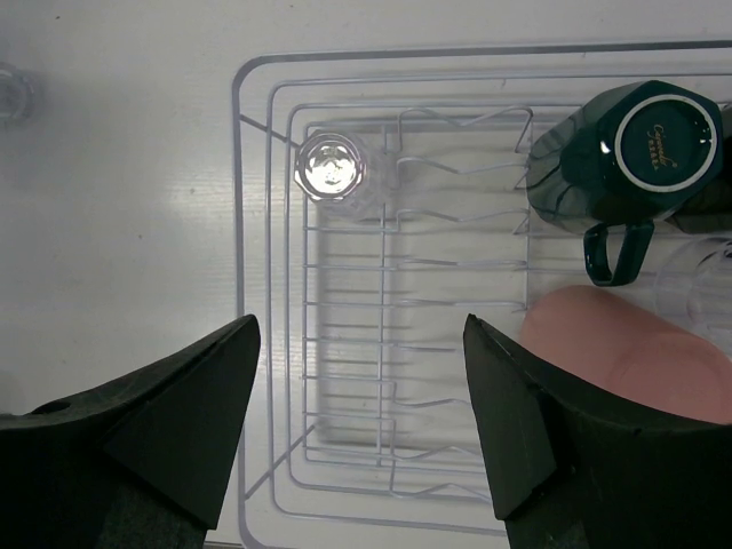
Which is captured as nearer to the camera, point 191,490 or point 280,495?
point 191,490

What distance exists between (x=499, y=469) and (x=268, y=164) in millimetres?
294

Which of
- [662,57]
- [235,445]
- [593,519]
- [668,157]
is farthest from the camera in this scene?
[662,57]

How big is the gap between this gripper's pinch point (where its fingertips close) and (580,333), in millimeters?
156

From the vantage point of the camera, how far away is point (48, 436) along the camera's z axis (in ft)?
0.187

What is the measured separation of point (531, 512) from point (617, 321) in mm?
177

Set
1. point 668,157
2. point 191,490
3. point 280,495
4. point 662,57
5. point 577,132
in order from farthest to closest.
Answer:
point 280,495 → point 662,57 → point 577,132 → point 668,157 → point 191,490

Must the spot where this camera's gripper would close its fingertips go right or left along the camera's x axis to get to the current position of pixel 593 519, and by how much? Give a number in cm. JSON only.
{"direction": "right", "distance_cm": 3.7}

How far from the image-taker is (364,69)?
0.361 meters

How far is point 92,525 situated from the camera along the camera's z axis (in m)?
0.069

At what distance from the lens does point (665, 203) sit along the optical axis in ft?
0.718

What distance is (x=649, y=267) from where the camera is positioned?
13.60 inches

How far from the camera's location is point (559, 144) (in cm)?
26.2

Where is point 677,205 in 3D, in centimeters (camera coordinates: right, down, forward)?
(15.0, -3.3, 22.1)

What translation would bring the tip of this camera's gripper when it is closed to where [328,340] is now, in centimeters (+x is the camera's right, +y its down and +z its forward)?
(-3.4, 3.9, 23.0)

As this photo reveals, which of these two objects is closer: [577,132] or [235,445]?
[235,445]

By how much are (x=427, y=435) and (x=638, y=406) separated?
320 millimetres

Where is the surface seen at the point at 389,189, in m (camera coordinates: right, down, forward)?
(0.012, -0.067, 0.364)

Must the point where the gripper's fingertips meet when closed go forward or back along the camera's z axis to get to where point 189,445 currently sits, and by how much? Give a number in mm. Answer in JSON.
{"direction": "back", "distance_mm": 52}

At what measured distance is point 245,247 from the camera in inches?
15.14

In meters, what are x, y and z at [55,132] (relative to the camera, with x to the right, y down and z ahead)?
(-0.285, -0.125, 0.396)

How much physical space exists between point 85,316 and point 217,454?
1.214 ft

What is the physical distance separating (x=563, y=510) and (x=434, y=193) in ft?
1.009

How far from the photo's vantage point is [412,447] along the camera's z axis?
0.380m

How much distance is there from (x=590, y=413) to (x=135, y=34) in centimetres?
45.1

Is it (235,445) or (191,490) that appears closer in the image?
(191,490)

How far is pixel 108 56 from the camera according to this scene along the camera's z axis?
385 mm
